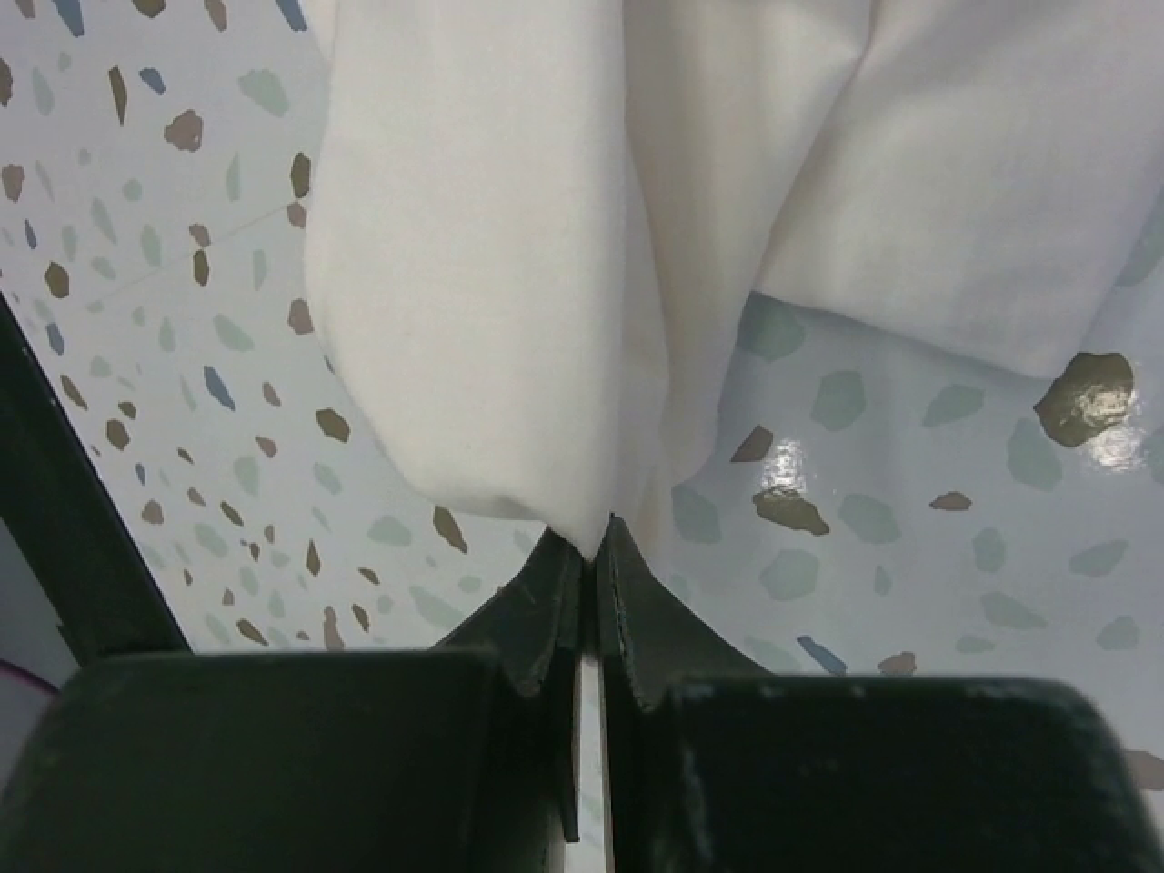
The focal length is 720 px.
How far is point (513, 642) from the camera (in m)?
0.083
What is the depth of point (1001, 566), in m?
0.169
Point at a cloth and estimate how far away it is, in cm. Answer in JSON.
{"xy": [564, 182], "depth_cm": 10.7}
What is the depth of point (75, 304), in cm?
30.3
